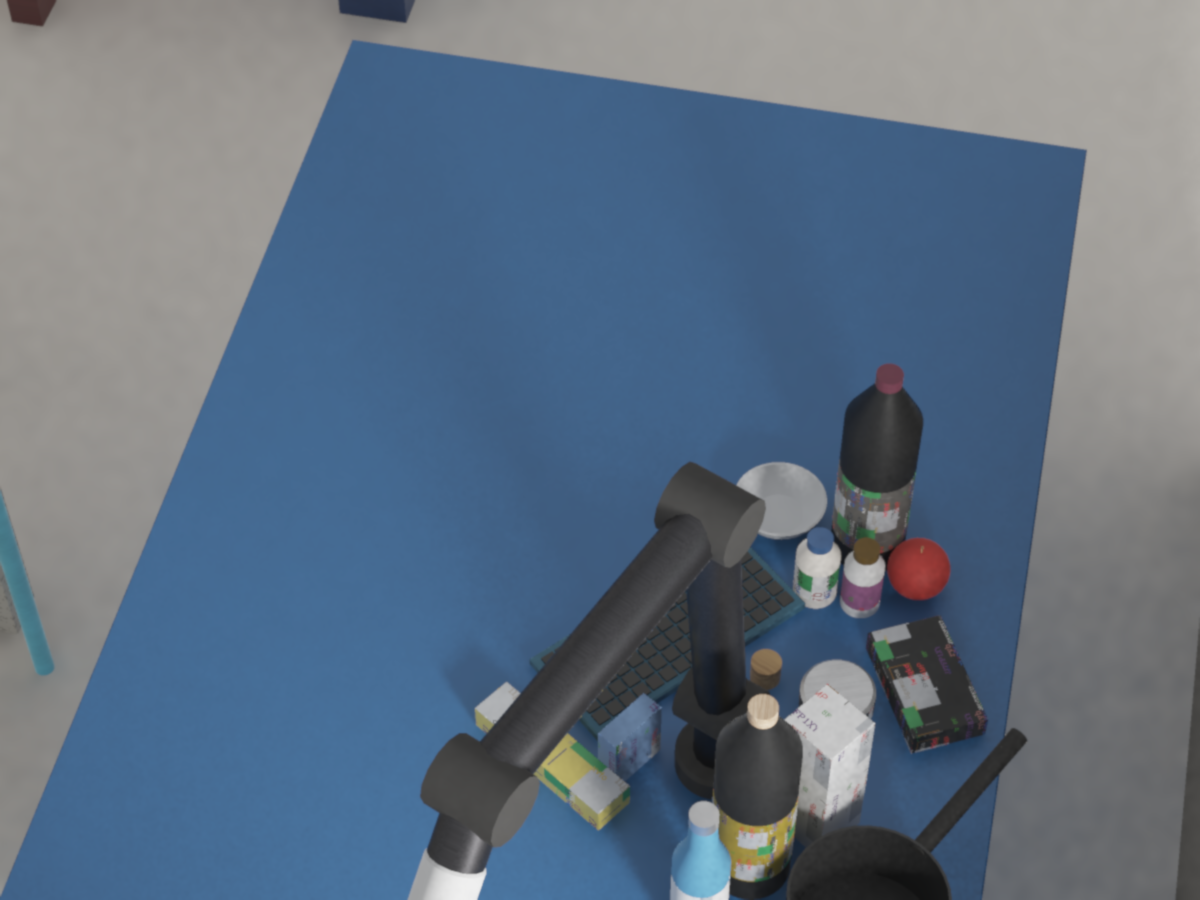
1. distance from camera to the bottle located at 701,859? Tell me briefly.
Along the camera's viewing axis, the bottle located at 701,859 is 2.53 m out.
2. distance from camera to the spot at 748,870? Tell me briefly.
Along the camera's viewing axis, the spot at 748,870 is 2.64 m out.
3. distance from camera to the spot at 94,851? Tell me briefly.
Along the camera's viewing axis, the spot at 94,851 is 2.73 m out.
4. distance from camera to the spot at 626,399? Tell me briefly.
Along the camera's viewing axis, the spot at 626,399 is 3.13 m out.
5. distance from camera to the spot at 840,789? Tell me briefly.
Along the camera's viewing axis, the spot at 840,789 is 2.64 m out.
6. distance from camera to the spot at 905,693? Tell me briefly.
Along the camera's viewing axis, the spot at 905,693 is 2.82 m out.
